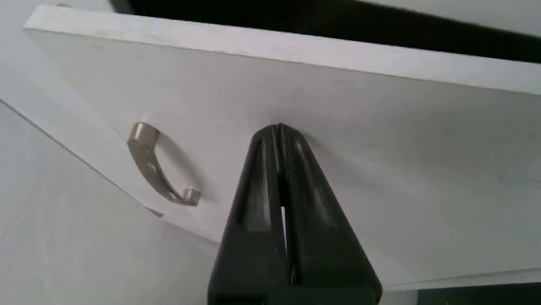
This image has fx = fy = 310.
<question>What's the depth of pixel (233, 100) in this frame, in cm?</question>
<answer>roughly 12.9cm</answer>
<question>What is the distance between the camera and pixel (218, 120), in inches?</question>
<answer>roughly 5.7in</answer>
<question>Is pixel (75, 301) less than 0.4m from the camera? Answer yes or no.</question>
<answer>no</answer>
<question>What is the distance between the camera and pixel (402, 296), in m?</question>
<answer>roughly 0.825m</answer>
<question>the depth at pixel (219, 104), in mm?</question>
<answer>roughly 133mm</answer>
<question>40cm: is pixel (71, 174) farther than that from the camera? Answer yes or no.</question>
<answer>yes</answer>
